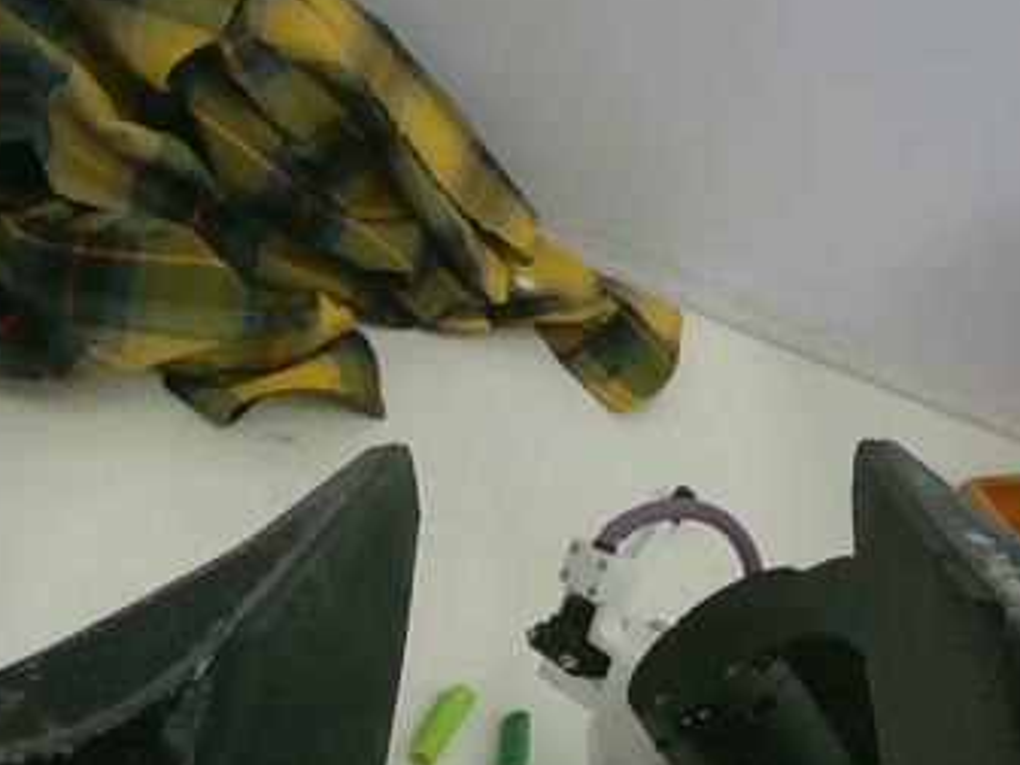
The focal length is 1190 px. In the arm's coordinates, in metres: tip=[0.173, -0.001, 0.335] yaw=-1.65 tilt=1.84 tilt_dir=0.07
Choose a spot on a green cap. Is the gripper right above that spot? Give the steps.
Green cap: pixel (444, 717)
Where the gripper would land: below the image
Error right in the image ~ 0.074 m
Error up in the image ~ 0.215 m
Image right, in the arm's axes = (cos(yaw), sin(yaw)) = (cos(-1.65), sin(-1.65)) = (-0.079, -0.997)
Image up, in the arm's axes = (-sin(yaw), cos(yaw)) = (0.997, -0.079)
Move = error right * image right + error up * image up = 0.074 * (-0.079, -0.997) + 0.215 * (0.997, -0.079) = (0.209, -0.091) m
Goal = tip + move = (0.173, -0.001) + (0.209, -0.091) = (0.382, -0.092) m
Distance to move = sqrt(0.209**2 + (-0.091)**2) = 0.228 m
Lined up (within 0.02 m)? 0.228 >= 0.02, so no
